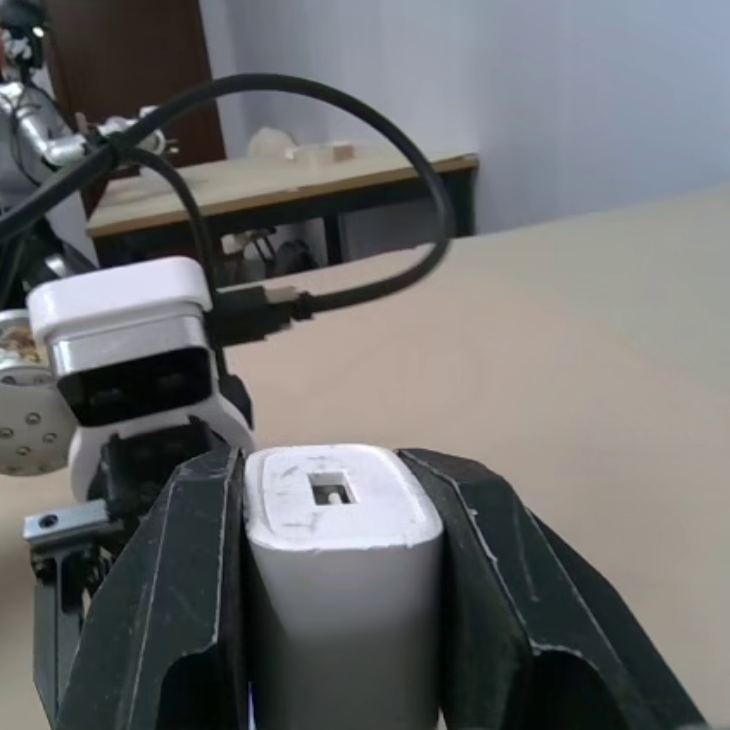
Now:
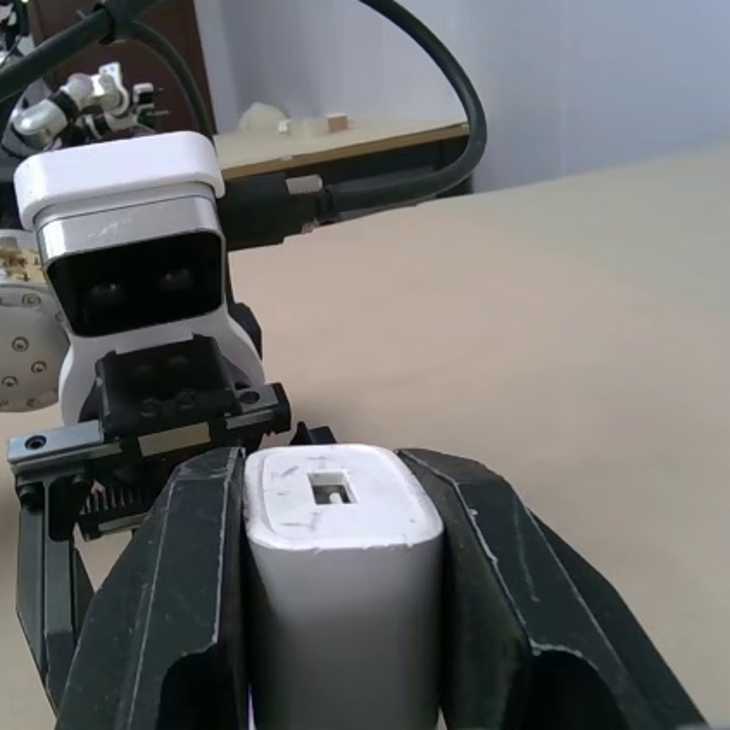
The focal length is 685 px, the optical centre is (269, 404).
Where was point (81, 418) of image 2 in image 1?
[89, 496]
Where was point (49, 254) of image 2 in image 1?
[58, 370]
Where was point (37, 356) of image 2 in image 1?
[48, 428]
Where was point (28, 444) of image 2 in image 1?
[42, 523]
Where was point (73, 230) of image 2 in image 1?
[78, 350]
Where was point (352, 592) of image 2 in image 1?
moved
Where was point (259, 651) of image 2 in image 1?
on the gripper
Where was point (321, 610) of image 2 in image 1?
moved
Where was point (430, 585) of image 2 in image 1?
on the gripper
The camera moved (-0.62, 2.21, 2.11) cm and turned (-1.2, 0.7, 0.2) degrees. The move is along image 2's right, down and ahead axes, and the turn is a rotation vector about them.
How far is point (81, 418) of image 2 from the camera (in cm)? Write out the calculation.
Match in image 1: (89, 496)
Lens distortion: small
With the camera's turn undone = (89, 496) rotated by (1.2, -0.7, -0.2) degrees = (81, 482)
Shift in y = 482 - 418 = 64 px
Pixels from centre = 482 - 404 = 78 px
Depth = (focal length * move down - pixels from centre * move ahead) / shift = (685 * 2.21 - 78 * 2.11) / 64 = (1513.85 - 164.58) / 64 = 1349.27 / 64 = 21.1 cm
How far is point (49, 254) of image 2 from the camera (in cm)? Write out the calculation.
Match in image 1: (58, 370)
Lens distortion: small
With the camera's turn undone = (58, 370) rotated by (1.2, -0.7, -0.2) degrees = (48, 356)
Shift in y = 356 - 254 = 102 px
Pixels from centre = 356 - 404 = -48 px
Depth = (focal length * move down - pixels from centre * move ahead) / shift = (685 * 2.21 - (-48) * 2.11) / 102 = (1513.85 - (-101.28)) / 102 = 1615.13 / 102 = 15.8 cm
